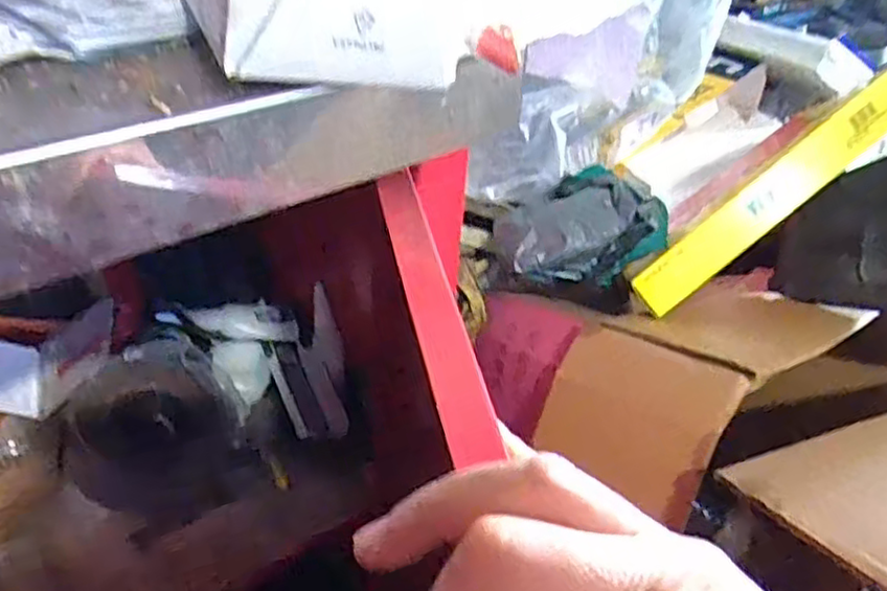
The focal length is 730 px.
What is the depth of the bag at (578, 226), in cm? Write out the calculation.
Endpoints: (501, 269), (645, 186)
Physical size ≈ 14.4 cm
Apparent size = sqrt((645 - 501)^2 + (269 - 186)^2) = 166 px
Distance = focal length * physical size / apparent size = 730 * 14.4 / 166 = 63.3 cm
